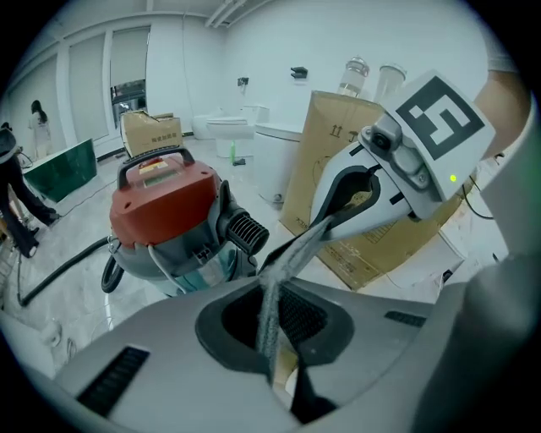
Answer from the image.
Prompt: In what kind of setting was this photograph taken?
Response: It was taken in an indoor room with white walls and a glossy, light-coloured floor.

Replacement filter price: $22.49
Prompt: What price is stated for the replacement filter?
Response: $22.49

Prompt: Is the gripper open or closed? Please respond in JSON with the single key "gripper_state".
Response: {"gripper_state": "closed"}

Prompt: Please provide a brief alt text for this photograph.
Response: Wrist-camera view of a bright indoor room

Prompt: What's the length of the vector from the spot at pixel (340,169) to the red vacuum cleaner @ (165,211)? Round it.
Response: 22 cm

